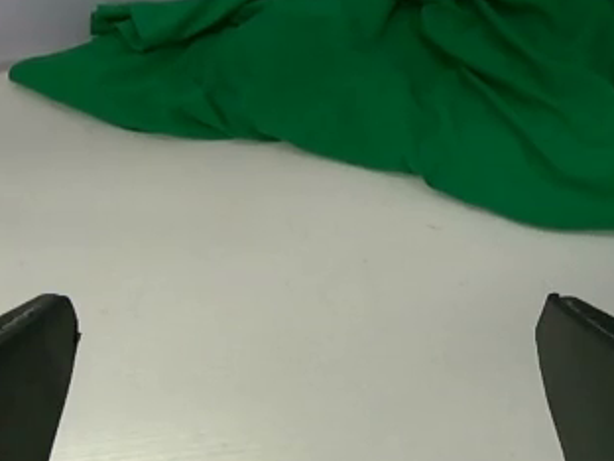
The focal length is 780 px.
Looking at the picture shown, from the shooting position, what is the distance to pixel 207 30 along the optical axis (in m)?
0.666

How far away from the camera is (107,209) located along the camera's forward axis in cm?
59.5

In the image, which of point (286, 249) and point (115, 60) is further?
point (115, 60)

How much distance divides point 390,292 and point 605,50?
0.833ft

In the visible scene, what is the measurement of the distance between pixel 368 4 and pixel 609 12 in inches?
7.46

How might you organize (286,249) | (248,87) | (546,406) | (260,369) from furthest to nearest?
(248,87) > (286,249) > (260,369) > (546,406)

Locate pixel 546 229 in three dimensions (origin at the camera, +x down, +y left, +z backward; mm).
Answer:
(-1, -164, -533)

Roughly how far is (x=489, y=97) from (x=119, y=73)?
306 millimetres

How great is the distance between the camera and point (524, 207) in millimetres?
536

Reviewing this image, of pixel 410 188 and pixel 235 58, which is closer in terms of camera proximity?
pixel 410 188

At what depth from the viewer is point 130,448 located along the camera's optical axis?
1.587 feet

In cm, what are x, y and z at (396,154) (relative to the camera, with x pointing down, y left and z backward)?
(-5.6, -6.6, -57.1)

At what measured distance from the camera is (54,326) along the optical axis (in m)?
0.140

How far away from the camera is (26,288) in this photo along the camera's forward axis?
56.4 centimetres

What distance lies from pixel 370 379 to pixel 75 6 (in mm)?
439

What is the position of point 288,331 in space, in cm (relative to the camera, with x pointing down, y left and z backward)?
(6.6, 1.2, -51.5)

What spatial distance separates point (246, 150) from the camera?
0.609 metres

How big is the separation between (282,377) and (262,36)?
0.284 metres

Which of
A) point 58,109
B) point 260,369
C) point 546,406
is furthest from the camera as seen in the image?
point 58,109

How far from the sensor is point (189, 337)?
522 millimetres

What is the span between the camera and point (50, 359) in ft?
0.453

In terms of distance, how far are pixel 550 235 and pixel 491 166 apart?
0.209 feet

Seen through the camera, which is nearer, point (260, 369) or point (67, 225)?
point (260, 369)
